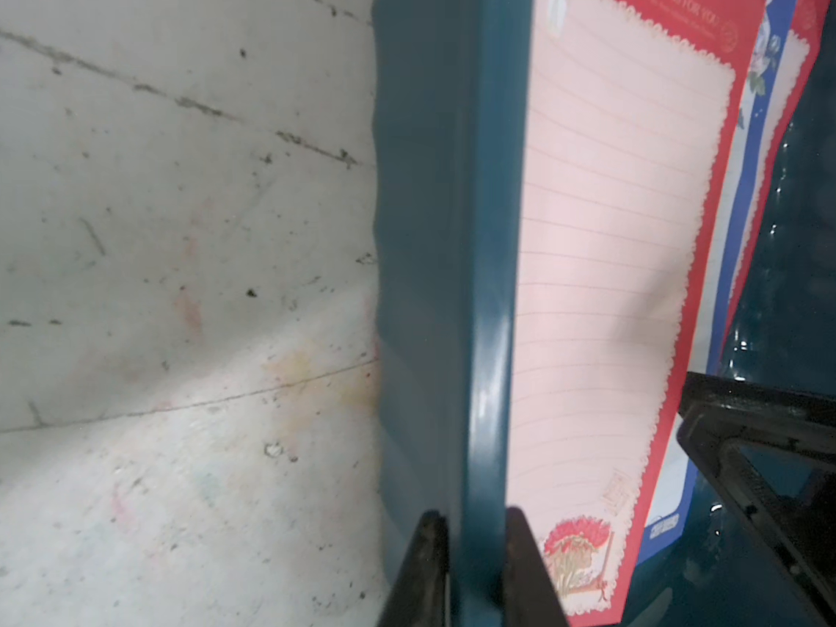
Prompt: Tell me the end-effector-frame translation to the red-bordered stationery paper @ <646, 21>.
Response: 5.1cm right, 8.1cm up, 9.7cm forward

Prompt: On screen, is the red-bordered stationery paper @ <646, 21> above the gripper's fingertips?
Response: yes

